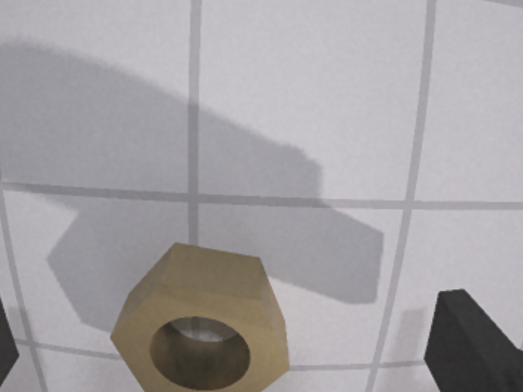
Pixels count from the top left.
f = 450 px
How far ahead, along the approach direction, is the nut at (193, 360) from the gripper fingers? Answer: ~0.4 inches
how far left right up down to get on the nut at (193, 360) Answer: 0.3 inches left and 0.6 inches down
